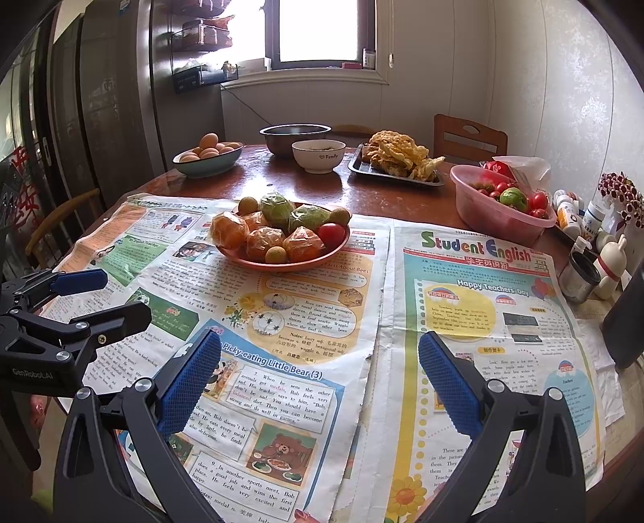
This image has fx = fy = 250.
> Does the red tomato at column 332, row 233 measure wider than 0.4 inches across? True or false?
true
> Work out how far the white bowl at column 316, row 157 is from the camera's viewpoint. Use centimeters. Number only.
45.2
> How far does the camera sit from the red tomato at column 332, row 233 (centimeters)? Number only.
26.0
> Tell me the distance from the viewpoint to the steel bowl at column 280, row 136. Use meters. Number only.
0.532
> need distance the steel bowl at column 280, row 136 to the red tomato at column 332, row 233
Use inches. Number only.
15.8
